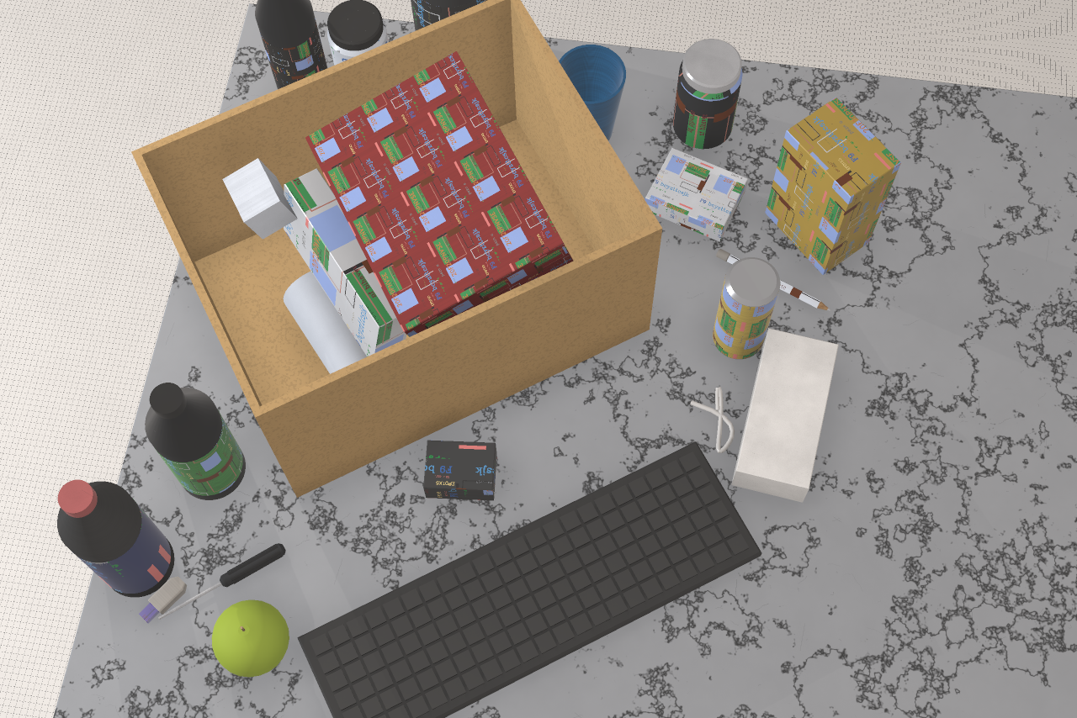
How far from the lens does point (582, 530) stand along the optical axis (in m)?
1.44

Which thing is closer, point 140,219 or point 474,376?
point 474,376

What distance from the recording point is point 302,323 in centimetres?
149.0

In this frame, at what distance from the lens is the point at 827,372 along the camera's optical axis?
4.827 feet

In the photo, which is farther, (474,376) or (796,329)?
(796,329)

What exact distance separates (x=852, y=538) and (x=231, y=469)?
24.04 inches

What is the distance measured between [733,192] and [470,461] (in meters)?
0.41

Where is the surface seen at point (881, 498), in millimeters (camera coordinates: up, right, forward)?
(-138, 340, 1464)

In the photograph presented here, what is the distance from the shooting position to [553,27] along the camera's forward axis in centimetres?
243.0

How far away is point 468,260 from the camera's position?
132.3 cm

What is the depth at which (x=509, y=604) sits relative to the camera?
1.41 m

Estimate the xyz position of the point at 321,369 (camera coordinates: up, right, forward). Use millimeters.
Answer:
(-11, -224, 1525)

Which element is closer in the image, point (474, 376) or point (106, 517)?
point (106, 517)

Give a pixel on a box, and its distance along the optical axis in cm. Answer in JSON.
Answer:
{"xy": [340, 263], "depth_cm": 139.0}

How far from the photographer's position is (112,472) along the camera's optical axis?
2.13m

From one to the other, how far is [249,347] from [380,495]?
216 millimetres

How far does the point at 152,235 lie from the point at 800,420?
121.9cm

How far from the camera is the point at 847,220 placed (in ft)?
4.81
